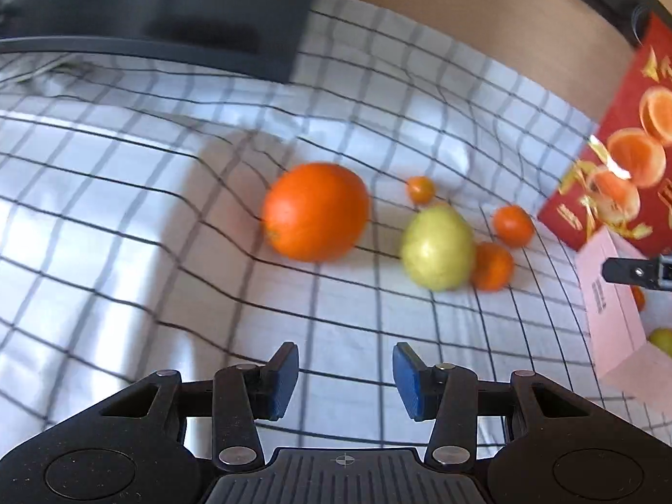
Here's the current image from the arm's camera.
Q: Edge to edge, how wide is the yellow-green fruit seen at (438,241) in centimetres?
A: I'd estimate 5.7 cm.
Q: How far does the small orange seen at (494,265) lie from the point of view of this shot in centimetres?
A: The depth is 29.3 cm.
